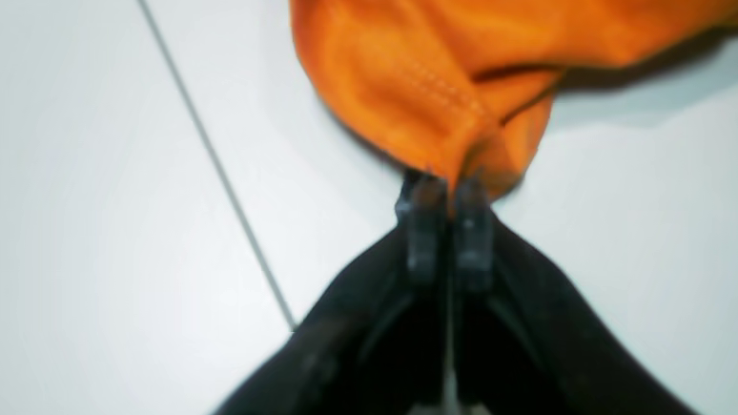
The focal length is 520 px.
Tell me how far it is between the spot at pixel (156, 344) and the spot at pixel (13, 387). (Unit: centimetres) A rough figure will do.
3 centimetres
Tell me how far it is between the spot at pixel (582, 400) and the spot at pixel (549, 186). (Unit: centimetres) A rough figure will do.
8 centimetres
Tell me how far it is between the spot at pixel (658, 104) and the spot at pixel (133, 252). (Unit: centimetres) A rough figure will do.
14 centimetres
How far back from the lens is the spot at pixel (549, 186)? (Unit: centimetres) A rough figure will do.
13 centimetres
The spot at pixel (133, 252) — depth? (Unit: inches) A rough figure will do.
5 inches
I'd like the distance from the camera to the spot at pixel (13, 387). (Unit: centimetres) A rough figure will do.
12 centimetres
